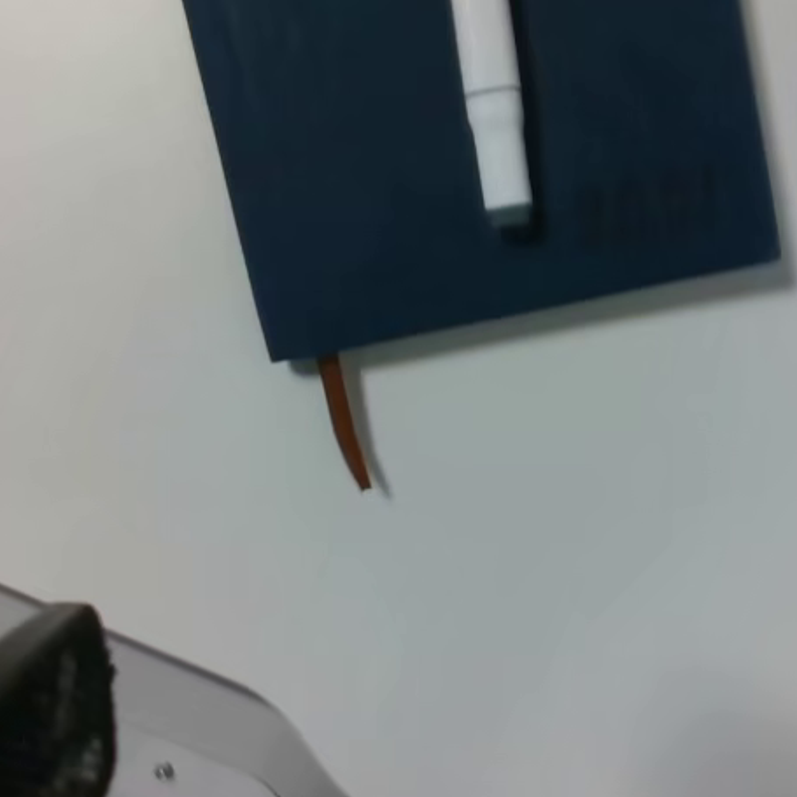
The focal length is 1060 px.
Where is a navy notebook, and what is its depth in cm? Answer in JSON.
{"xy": [370, 240], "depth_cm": 32.2}
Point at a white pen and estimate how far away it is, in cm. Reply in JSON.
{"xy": [482, 16], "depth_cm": 30.5}
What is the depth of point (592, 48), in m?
0.314
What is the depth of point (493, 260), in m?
0.322
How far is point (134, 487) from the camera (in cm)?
35.1
